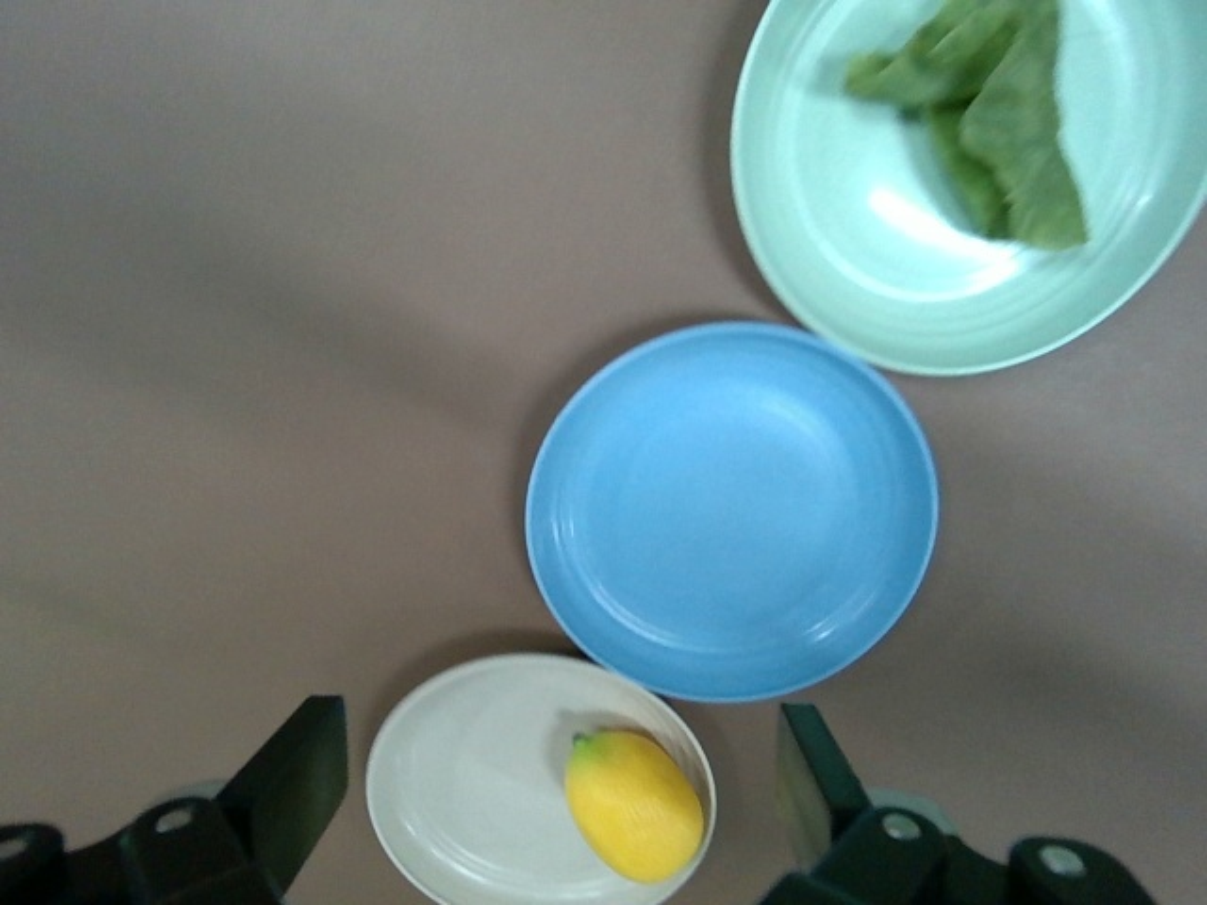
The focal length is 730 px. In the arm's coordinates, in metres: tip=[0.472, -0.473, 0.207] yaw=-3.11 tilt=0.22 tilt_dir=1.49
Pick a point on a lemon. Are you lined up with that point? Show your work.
Lemon: pixel (634, 806)
Spot straight below the gripper: (597, 461)
Gap right in the image ≈ 0.016 m
Gap up in the image ≈ -0.177 m
Image right, in the arm's axes = (cos(yaw), sin(yaw)) = (cos(-3.11), sin(-3.11)) = (-1.000, -0.032)
Image up, in the arm's axes = (-sin(yaw), cos(yaw)) = (0.032, -1.000)
Move = gap right · image right + gap up · image up = 0.016 · (-1.000, -0.032) + (-0.177) · (0.032, -1.000) = (-0.022, 0.176) m
New position = tip + move = (0.472, -0.473) + (-0.022, 0.176) = (0.450, -0.297) m
Distance to move = √((-0.022)² + 0.176²) = 0.177 m
Lined up (within 0.02 m)? 0.177 ≥ 0.02, so no
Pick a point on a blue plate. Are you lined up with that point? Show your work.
Blue plate: pixel (736, 489)
Spot straight below the gripper: (597, 461)
Gap right in the image ≈ 0.068 m
Gap up in the image ≈ -0.017 m
Image right, in the arm's axes = (cos(yaw), sin(yaw)) = (cos(-3.11), sin(-3.11)) = (-1.000, -0.032)
Image up, in the arm's axes = (-sin(yaw), cos(yaw)) = (0.032, -1.000)
Move = gap right · image right + gap up · image up = 0.068 · (-1.000, -0.032) + (-0.017) · (0.032, -1.000) = (-0.069, 0.015) m
New position = tip + move = (0.472, -0.473) + (-0.069, 0.015) = (0.403, -0.458) m
Distance to move = √((-0.069)² + 0.015²) = 0.071 m
Lined up (within 0.02 m)? 0.071 ≥ 0.02, so no
